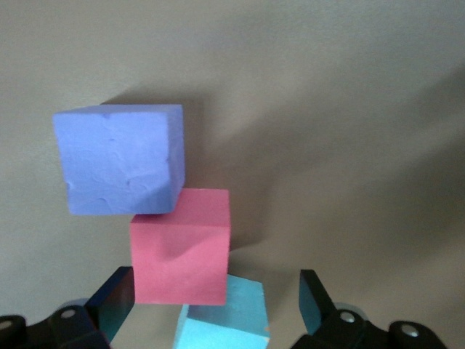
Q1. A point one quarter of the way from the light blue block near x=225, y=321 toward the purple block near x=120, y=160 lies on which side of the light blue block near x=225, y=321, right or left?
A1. Left.

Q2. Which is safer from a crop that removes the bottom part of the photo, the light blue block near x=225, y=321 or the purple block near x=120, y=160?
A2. The purple block.

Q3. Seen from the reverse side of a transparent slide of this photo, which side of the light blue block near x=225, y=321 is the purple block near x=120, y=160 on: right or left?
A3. Right.

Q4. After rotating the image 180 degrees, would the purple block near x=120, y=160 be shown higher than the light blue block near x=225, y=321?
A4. No.

